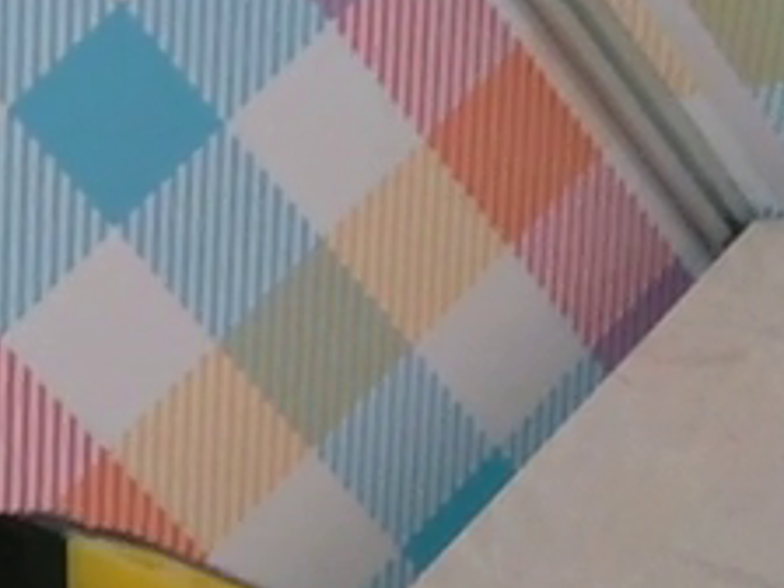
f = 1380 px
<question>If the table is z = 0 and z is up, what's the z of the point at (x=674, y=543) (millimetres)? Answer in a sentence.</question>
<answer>Measured up from the table, the point at (x=674, y=543) is at 0 millimetres.</answer>
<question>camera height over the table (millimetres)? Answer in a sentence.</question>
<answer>The camera is 372 millimetres above the table.</answer>
